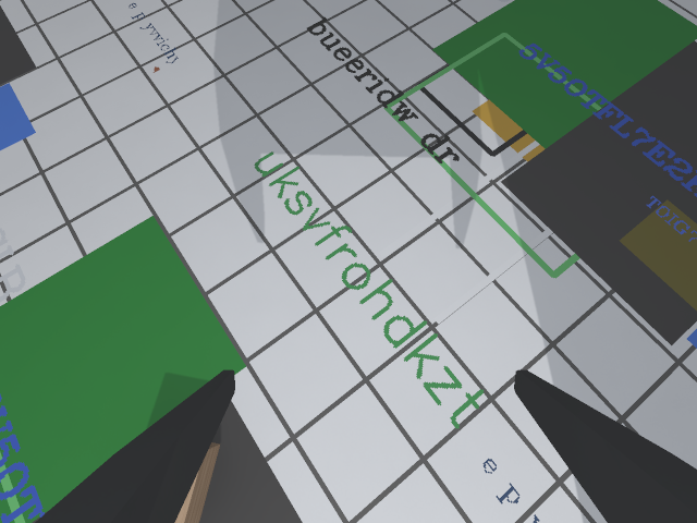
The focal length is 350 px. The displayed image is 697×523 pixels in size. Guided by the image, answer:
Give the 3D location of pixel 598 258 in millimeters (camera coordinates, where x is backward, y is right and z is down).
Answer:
(-175, 125, -1)

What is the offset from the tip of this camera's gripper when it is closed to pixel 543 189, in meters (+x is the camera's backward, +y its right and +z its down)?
(-0.077, 0.097, -0.077)

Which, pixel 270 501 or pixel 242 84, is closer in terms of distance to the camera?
pixel 270 501

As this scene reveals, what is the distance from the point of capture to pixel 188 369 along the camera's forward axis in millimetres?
159

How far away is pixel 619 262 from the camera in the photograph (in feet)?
0.571

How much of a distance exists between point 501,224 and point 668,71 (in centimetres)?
15.7

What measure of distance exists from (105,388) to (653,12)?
392 millimetres

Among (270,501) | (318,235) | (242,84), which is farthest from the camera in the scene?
(242,84)

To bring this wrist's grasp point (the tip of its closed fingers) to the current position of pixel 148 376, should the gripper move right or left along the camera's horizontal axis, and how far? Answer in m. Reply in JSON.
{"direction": "left", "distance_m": 0.099}

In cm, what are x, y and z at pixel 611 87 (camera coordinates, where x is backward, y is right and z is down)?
(-21.2, 16.0, -10.5)

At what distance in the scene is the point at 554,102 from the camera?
208 millimetres

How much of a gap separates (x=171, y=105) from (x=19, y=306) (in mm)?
135

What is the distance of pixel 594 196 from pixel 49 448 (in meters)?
0.286

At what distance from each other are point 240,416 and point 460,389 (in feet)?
0.320

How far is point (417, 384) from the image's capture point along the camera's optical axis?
0.156 metres

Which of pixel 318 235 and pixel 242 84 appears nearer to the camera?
pixel 318 235

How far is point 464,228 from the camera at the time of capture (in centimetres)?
18.1

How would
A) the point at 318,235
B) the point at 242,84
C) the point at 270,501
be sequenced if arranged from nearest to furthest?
1. the point at 270,501
2. the point at 318,235
3. the point at 242,84

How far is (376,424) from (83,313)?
0.487ft

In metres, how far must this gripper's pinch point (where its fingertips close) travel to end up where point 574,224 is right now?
0.141

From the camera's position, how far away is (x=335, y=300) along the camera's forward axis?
0.169 metres

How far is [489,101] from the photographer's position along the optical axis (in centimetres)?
20.9

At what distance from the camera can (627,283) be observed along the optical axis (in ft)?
0.559

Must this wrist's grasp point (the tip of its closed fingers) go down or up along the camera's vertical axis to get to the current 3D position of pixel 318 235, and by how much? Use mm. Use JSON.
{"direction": "up", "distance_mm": 51}

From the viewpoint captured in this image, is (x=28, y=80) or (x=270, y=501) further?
(x=28, y=80)

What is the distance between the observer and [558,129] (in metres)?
0.202

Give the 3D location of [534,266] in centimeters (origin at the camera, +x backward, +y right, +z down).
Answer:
(-17.4, 9.3, 0.2)
